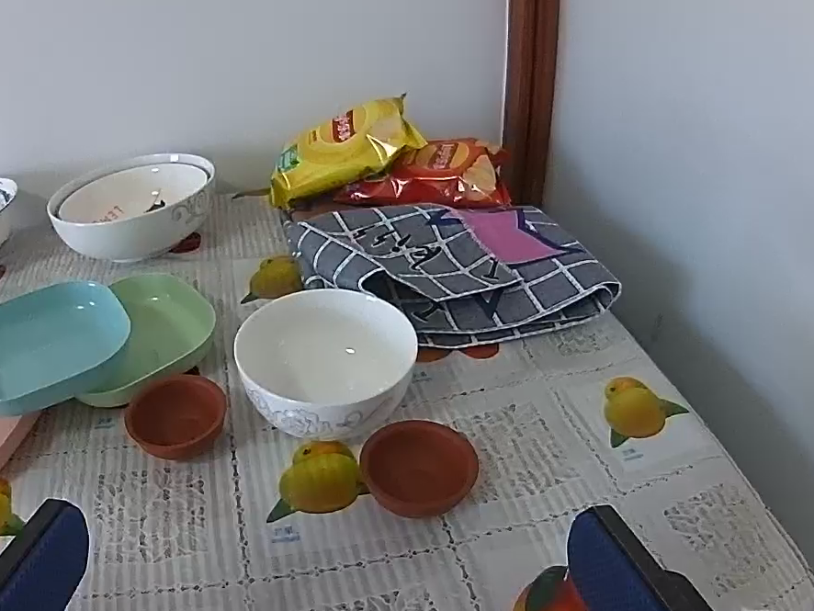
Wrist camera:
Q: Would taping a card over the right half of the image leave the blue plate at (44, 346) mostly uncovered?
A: Yes
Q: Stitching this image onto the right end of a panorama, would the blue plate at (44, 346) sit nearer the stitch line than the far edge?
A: Yes
